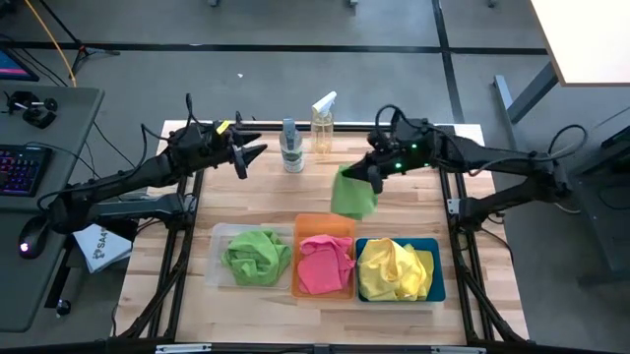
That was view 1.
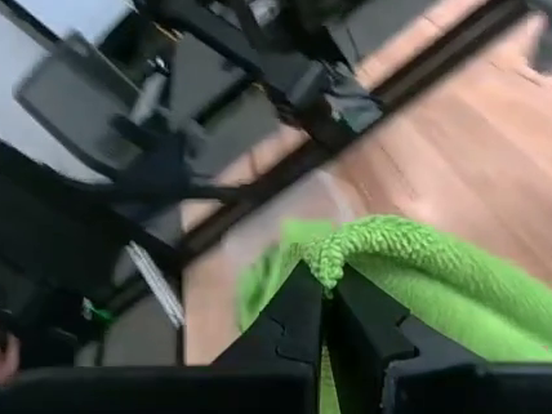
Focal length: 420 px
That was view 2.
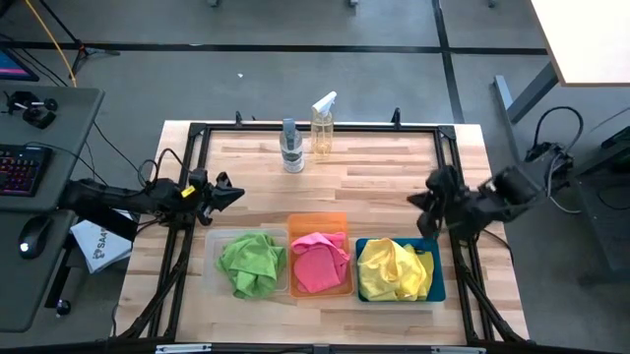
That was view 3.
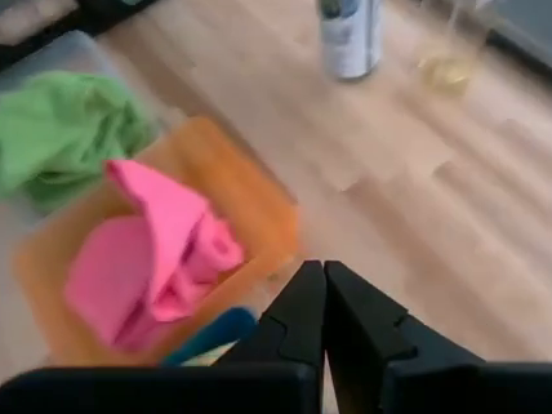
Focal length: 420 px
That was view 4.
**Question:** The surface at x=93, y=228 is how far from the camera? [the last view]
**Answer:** The depth is 18.3 inches.

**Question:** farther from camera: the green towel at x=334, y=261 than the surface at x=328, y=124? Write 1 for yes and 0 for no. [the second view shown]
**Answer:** 0

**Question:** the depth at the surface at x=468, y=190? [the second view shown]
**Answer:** Looks like 19.2 inches.

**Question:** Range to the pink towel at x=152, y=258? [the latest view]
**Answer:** That's 15.7 inches.

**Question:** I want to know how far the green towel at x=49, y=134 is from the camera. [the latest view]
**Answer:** Its depth is about 18.0 inches.

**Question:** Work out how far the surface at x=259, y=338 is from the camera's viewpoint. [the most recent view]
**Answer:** Roughly 2.6 inches from the viewpoint.

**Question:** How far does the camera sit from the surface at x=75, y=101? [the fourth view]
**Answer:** About 18.3 inches.

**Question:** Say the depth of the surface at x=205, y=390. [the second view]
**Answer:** It's 1.4 inches away.

